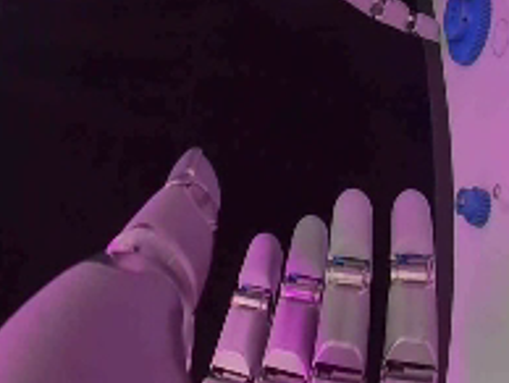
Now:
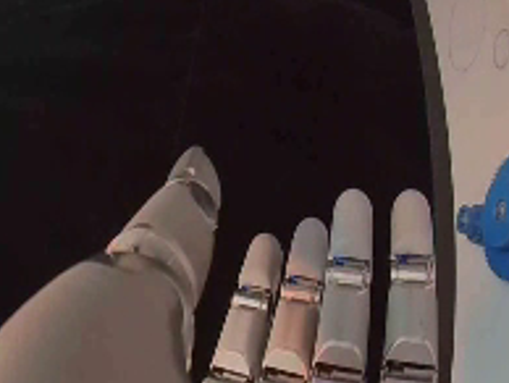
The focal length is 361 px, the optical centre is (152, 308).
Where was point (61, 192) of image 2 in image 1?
[69, 176]
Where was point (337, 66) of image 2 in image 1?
[342, 54]
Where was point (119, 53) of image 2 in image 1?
[126, 39]
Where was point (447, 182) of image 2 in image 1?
[447, 166]
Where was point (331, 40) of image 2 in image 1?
[337, 28]
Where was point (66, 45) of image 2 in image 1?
[73, 31]
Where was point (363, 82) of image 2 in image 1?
[367, 70]
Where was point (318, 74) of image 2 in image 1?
[323, 61]
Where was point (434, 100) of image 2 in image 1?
[435, 88]
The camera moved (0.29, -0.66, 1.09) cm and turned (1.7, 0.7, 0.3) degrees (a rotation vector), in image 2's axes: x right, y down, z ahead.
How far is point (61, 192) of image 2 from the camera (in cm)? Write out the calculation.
In image 1: (69, 176)
Lens distortion: too large to triangulate
Depth ≈ 66.7 cm
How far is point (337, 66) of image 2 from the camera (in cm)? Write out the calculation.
In image 1: (342, 54)
Lens distortion: too large to triangulate
Depth ≈ 57.0 cm
